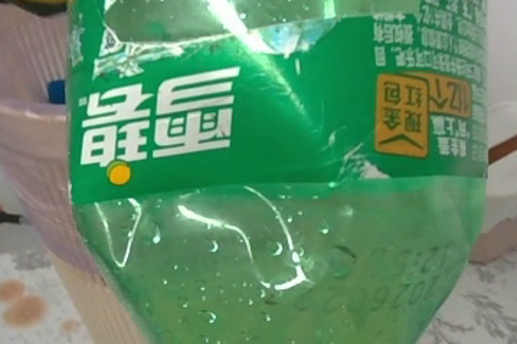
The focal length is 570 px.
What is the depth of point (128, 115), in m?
0.069
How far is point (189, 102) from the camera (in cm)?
6.6
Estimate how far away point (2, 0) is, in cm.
15.7
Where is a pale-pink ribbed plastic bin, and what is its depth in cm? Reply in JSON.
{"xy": [9, 51], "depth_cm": 34.5}
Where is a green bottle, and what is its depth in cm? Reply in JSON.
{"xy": [277, 87], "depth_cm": 6.5}
